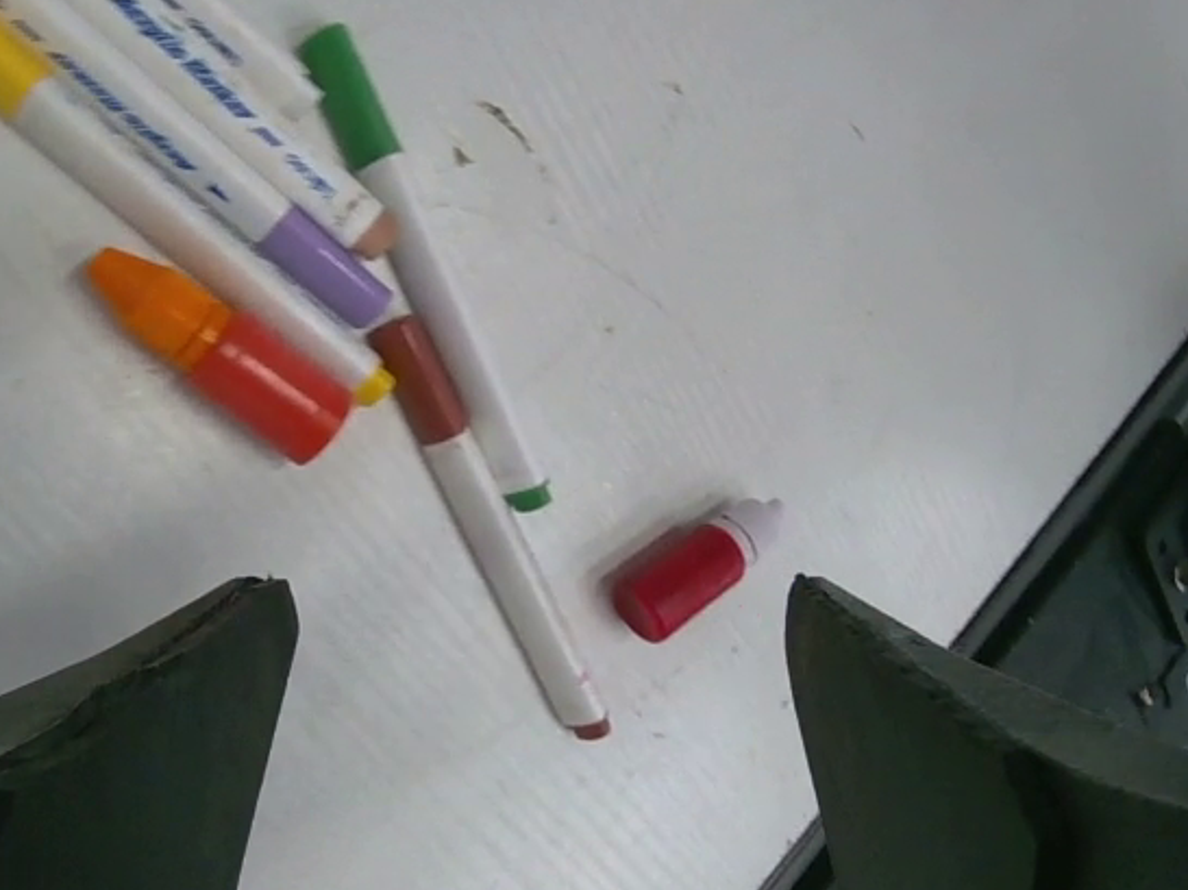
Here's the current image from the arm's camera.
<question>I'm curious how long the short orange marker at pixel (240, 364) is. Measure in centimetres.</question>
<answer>about 5.8 cm</answer>
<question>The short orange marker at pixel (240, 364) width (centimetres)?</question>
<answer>about 1.7 cm</answer>
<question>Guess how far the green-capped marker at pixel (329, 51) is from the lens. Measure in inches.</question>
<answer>about 8.1 in</answer>
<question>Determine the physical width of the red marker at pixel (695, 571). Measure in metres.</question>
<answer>about 0.019 m</answer>
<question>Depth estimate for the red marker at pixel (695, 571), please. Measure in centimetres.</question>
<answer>about 25.5 cm</answer>
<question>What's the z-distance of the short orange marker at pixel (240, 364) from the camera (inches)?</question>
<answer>about 7.6 in</answer>
